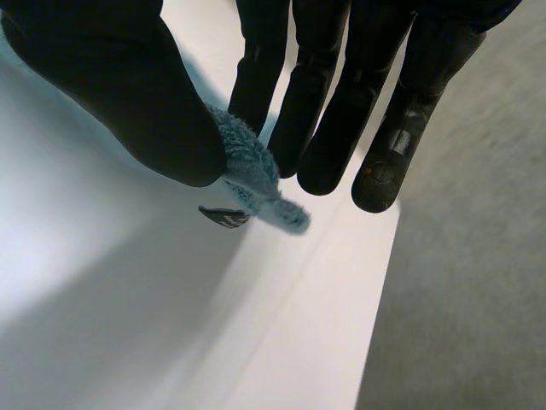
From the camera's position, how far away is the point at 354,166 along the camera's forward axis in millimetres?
683

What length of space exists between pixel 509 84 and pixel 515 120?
0.06 meters

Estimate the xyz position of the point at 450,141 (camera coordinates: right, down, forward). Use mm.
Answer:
(352, -118, 650)

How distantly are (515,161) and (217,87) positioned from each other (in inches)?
21.64

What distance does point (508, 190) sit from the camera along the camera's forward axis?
636 millimetres

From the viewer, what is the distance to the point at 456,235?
0.71 m

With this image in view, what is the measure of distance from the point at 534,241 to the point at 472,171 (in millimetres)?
181

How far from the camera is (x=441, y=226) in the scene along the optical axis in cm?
72.4

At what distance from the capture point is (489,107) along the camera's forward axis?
23.60 inches

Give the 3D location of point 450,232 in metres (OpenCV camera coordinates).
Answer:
(0.388, 0.066, 0.720)

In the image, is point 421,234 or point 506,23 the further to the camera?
point 421,234

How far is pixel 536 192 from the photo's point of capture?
0.61 m

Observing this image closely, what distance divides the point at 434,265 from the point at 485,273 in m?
0.10

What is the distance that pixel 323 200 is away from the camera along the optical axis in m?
0.53

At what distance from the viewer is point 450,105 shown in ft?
2.06

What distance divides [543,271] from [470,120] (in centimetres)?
33.7

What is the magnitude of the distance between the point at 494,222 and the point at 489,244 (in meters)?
0.05

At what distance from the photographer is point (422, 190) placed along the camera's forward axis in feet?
2.34

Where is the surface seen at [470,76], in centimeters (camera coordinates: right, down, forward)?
(35.9, -22.5, 59.7)
